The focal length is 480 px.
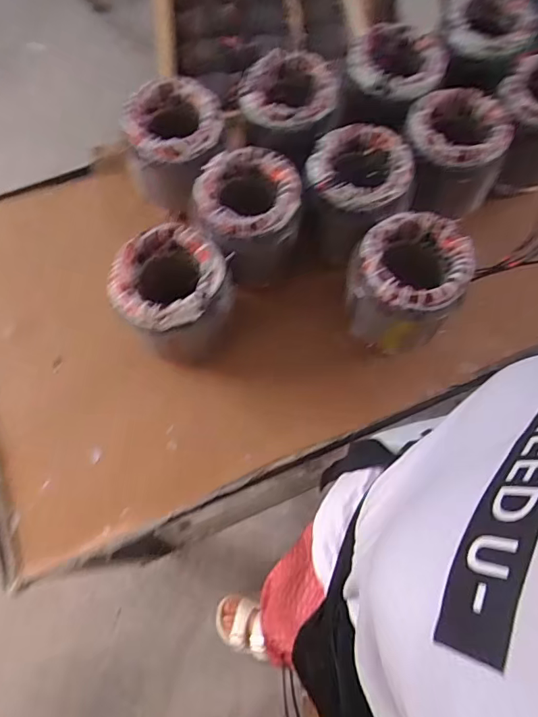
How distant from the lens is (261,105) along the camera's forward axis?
70.4cm

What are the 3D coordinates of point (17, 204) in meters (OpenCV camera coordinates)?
(-0.426, -0.261, 0.818)

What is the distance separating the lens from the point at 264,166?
2.206 ft

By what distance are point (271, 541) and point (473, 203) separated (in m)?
1.071

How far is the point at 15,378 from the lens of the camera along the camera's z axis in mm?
708

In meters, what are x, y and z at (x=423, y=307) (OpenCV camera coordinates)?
(0.188, -0.061, 0.587)

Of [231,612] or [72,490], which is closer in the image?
[72,490]

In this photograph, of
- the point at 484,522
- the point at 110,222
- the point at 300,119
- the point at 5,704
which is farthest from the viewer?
the point at 5,704

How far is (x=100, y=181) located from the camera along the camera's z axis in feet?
2.738

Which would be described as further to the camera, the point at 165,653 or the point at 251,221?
the point at 165,653

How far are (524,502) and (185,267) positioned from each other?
525 millimetres

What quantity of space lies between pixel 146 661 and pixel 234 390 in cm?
105.6

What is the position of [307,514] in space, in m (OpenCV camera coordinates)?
(0.116, 0.471, 1.454)

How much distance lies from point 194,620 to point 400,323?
3.857ft

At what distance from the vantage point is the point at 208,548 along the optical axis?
4.494 feet

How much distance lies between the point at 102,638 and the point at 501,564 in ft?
4.750

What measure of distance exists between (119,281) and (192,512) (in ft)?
1.016

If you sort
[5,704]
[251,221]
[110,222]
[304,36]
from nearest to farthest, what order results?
1. [251,221]
2. [110,222]
3. [5,704]
4. [304,36]

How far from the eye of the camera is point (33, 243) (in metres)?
0.857

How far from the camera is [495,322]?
0.761 metres

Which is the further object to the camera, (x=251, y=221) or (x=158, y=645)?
(x=158, y=645)

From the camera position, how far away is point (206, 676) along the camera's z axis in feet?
4.402

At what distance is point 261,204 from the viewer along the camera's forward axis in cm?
74.0
